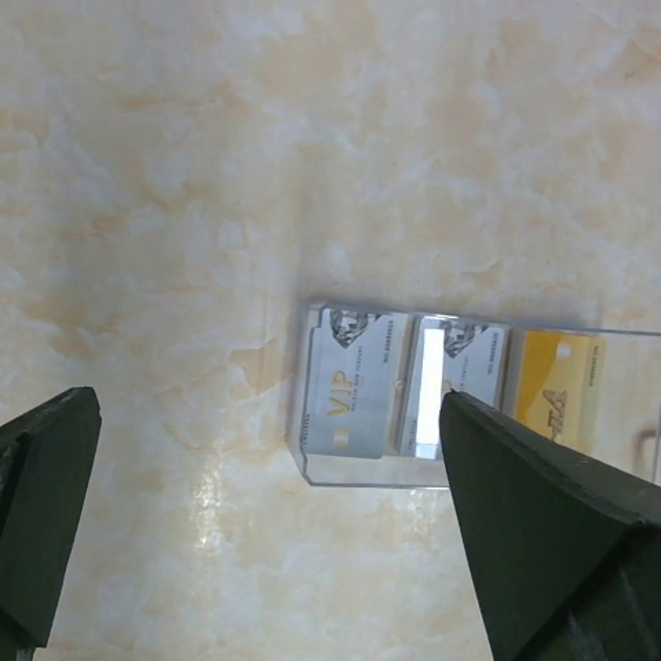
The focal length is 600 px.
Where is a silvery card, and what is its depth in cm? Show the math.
Location: (358, 338)
Opposite edges: (346, 455), (361, 310)
Size in the image = sqrt((361 - 346)^2 + (455 - 310)^2) = 146 px
Physical size: about 8.6 cm
Depth = focal length * physical size / size in the image = 600 * 8.6 / 146 = 35.3 cm
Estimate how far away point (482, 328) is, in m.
0.362
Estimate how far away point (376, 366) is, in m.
0.351
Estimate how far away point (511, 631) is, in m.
0.105
